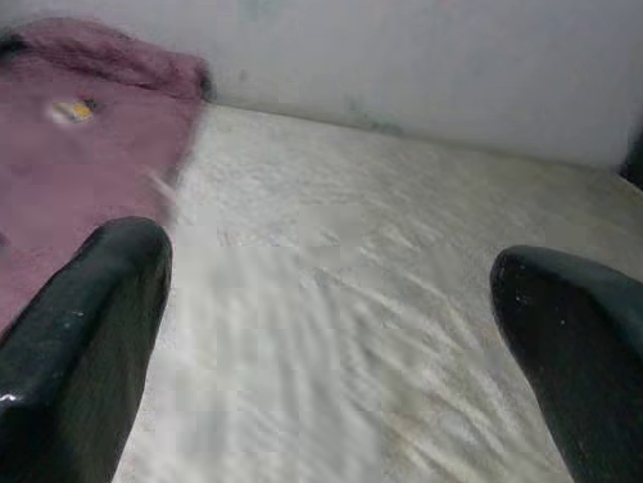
In this photo, of the surface at [168, 272] and the surface at [148, 68], the more distant one is the surface at [148, 68].
In this photo, of the surface at [266, 294] and the surface at [372, 203], the more distant one is the surface at [372, 203].
In this photo, of the surface at [510, 315] and the surface at [194, 211], the more distant one is the surface at [194, 211].
The distance from the surface at [148, 68] to the surface at [453, 283] is 824mm.
